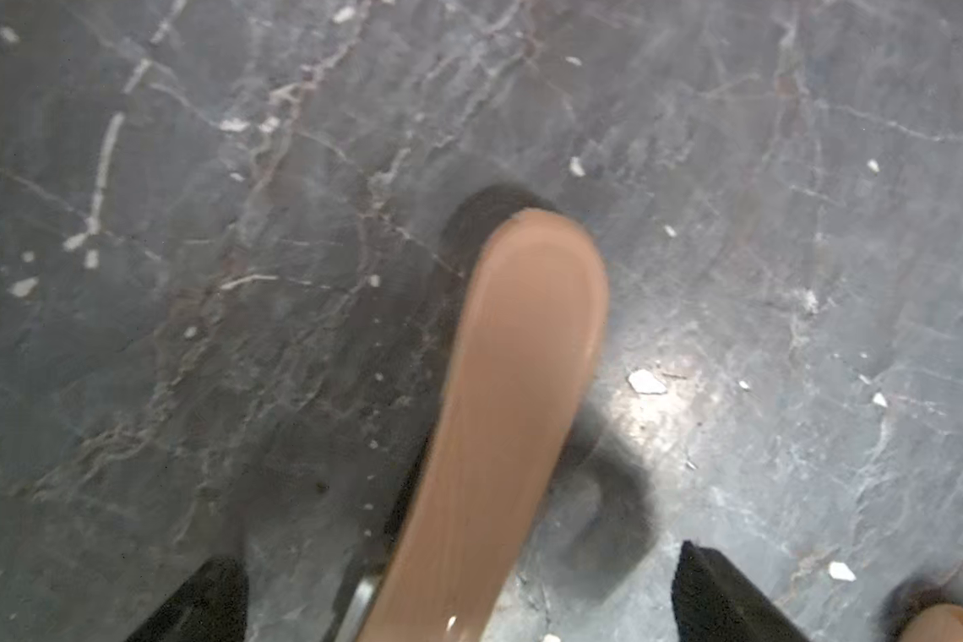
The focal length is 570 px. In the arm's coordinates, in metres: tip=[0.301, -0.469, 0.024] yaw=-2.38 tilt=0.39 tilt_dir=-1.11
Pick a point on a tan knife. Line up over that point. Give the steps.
Tan knife: pixel (496, 455)
Going straight down, the gripper lands at: (463, 592)
Gap right in the picture ≈ 0.004 m
Gap up in the picture ≈ 0.025 m
Picture right, in the arm's axes = (cos(yaw), sin(yaw)) = (cos(-2.38), sin(-2.38)) = (-0.724, -0.690)
Picture up, in the arm's axes = (-sin(yaw), cos(yaw)) = (0.690, -0.724)
Move = gap right × picture right + gap up × picture up = 0.004 × (-0.724, -0.690) + 0.025 × (0.690, -0.724) = (0.014, -0.021) m
Goal = tip + move = (0.301, -0.469) + (0.014, -0.021) = (0.315, -0.490) m
Length of the move = √(0.014² + (-0.021)²) = 0.025 m
Lined up before the move (within 0.02 m)? 0.025 ≥ 0.02, so no
